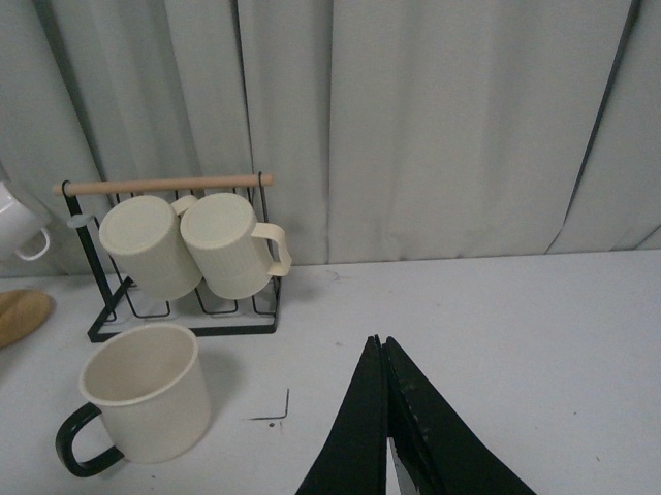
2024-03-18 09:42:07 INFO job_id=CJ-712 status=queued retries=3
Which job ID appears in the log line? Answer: CJ-712
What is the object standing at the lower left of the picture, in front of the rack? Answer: It is a cream-colored mug with a dark handle.
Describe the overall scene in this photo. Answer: Several pale mugs are gathered on the left side of a white tabletop, two of them resting on a dark wire rack with a wooden bar. Light grey curtains hang behind the table, and the dark tips of a gripper reach in from the bottom. The right side of the table is mostly empty.
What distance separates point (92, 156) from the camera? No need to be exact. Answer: Around 0.51 meters.
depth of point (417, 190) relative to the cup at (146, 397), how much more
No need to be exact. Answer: About 0.24 meters.
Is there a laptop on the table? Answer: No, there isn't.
